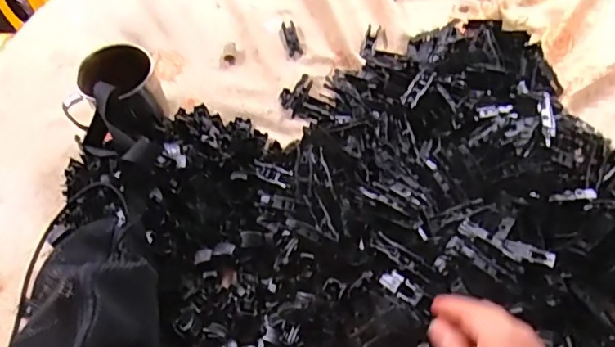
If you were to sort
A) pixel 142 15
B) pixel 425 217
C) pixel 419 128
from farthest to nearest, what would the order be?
pixel 142 15 > pixel 419 128 > pixel 425 217

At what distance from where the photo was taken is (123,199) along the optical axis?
58.5 centimetres

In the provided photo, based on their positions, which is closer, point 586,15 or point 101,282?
point 101,282

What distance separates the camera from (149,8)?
0.854m

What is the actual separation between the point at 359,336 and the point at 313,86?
35.8 cm

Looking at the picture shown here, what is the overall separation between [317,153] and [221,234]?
0.481 feet

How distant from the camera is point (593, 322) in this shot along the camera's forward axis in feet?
1.660

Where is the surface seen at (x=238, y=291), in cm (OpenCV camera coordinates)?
(-7.3, 12.5, 55.0)

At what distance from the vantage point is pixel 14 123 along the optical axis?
2.381 feet

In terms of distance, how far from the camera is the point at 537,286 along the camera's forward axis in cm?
51.6

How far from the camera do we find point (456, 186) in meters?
0.575

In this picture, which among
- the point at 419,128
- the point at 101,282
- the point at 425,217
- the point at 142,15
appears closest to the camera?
the point at 101,282

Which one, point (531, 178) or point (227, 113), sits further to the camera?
point (227, 113)

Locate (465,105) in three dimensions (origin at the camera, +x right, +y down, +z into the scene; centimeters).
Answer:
(19.0, -8.2, 62.3)

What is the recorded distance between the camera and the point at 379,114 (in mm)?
659

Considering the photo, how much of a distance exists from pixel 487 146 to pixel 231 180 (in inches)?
11.84

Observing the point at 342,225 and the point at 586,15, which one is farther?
the point at 586,15

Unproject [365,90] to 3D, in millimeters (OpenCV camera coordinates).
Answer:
(77, -110, 689)

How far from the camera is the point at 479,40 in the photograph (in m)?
0.701

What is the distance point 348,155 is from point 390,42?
0.238 metres

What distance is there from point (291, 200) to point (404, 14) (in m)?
0.376

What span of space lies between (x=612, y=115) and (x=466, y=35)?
211mm

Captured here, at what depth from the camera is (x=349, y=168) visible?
60.6cm
